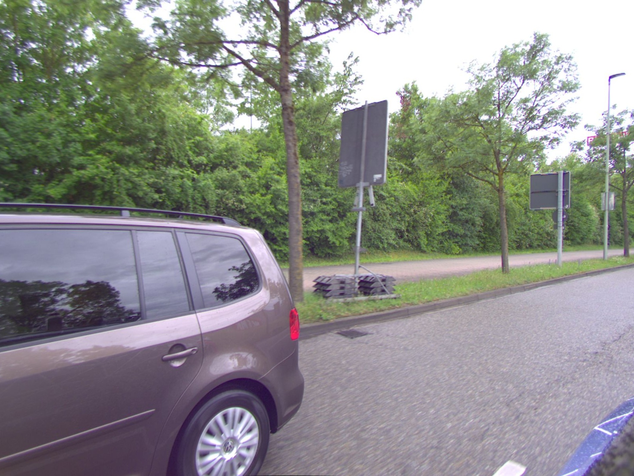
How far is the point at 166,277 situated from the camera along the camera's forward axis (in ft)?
9.95

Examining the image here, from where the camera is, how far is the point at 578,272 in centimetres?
1607

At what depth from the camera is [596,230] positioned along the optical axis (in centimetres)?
4504

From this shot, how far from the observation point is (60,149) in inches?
424

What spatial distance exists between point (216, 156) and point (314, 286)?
28.6 ft

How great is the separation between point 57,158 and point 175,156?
3.33m

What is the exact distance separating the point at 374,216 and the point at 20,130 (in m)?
16.3

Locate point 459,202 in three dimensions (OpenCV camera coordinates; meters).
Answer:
(9.04, -2.19, 25.61)

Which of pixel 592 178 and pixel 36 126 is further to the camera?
pixel 592 178

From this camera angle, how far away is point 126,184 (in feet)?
37.1

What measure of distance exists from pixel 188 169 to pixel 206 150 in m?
1.37

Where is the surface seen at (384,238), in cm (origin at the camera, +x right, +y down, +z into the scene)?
(373, 1, 2236)

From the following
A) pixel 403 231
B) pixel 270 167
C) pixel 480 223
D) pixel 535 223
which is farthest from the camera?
pixel 535 223

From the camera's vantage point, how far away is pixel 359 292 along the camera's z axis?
8131 mm

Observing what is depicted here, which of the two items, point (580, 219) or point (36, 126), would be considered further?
point (580, 219)

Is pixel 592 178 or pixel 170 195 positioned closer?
pixel 170 195

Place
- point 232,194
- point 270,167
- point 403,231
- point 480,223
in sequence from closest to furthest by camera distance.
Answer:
point 232,194
point 270,167
point 403,231
point 480,223

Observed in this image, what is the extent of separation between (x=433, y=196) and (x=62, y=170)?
66.9ft

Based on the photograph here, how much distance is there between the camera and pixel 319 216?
1747 centimetres

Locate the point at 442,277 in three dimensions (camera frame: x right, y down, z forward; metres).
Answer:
(3.68, 1.11, 11.86)

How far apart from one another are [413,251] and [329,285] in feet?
56.6

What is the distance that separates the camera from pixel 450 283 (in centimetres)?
1068

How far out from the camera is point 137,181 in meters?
11.6
